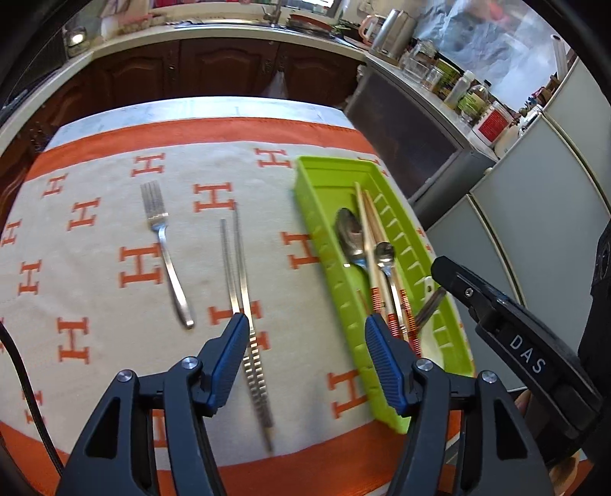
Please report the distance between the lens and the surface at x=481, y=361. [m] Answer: 0.480 m or so.
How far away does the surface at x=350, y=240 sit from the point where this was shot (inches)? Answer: Close to 9.7 in.
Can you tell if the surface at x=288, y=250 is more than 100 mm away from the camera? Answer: yes
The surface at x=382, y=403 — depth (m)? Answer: Somewhere near 0.167 m.
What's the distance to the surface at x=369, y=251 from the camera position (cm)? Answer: Close to 24.5 cm.
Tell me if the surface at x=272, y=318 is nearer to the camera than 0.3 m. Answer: yes
